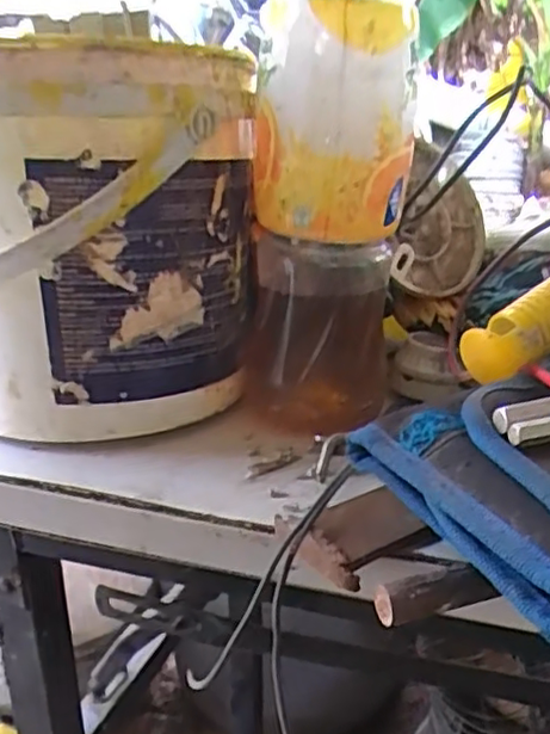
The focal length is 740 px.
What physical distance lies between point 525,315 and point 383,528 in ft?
0.36

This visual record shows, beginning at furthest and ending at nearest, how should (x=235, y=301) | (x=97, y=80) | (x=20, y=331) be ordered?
(x=235, y=301) > (x=20, y=331) > (x=97, y=80)

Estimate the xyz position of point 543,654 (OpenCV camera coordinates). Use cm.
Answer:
(15.6, 16.8, 40.9)

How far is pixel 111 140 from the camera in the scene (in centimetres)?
34.2

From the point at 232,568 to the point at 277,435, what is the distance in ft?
0.32

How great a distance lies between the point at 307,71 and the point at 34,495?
0.24 meters

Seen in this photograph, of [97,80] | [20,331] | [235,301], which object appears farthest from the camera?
[235,301]

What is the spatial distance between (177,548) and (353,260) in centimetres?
17.3

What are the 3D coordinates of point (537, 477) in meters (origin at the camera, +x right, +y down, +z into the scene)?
(0.089, 0.038, 0.244)

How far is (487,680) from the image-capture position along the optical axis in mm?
420

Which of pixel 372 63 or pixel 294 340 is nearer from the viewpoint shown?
pixel 372 63

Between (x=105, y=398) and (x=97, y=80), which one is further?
(x=105, y=398)

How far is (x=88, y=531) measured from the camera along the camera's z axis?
0.36 m

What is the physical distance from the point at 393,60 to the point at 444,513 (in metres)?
0.22

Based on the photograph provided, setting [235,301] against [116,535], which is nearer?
[116,535]

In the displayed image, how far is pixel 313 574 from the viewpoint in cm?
32.8

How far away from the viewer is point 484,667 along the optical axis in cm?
41.8

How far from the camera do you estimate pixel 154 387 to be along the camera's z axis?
0.39 metres

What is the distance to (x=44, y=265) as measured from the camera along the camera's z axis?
14.01 inches

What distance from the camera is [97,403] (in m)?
0.38

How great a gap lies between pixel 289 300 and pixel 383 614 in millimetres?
190

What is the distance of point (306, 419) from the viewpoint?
16.69 inches

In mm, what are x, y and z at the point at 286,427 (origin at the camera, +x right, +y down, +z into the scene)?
(7, 35, 422)
